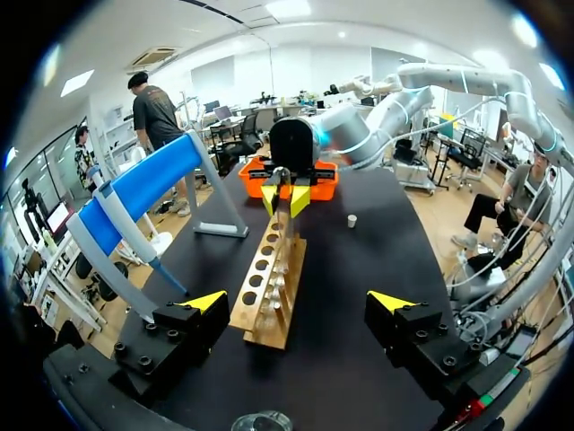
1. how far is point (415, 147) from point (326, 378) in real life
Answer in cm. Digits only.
257.8
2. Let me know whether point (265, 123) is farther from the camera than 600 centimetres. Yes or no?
No.
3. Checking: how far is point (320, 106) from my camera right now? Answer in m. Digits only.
2.013
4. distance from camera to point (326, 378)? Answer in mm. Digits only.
215
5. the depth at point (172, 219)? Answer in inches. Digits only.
73.0
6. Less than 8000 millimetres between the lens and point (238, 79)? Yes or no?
Yes.
